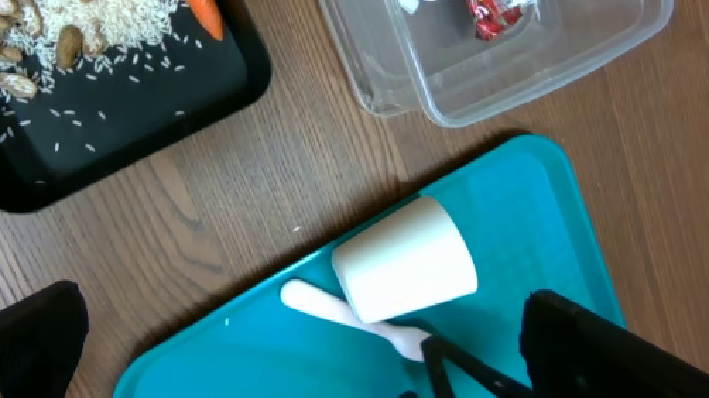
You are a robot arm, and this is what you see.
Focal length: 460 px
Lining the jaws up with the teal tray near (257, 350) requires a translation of 3.6 cm to the left and 22.8 cm down.
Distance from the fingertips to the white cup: 24.0 cm.
